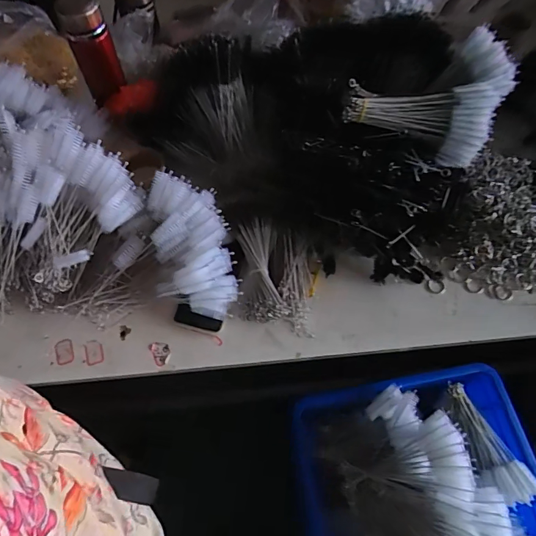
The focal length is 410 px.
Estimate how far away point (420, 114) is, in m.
0.56
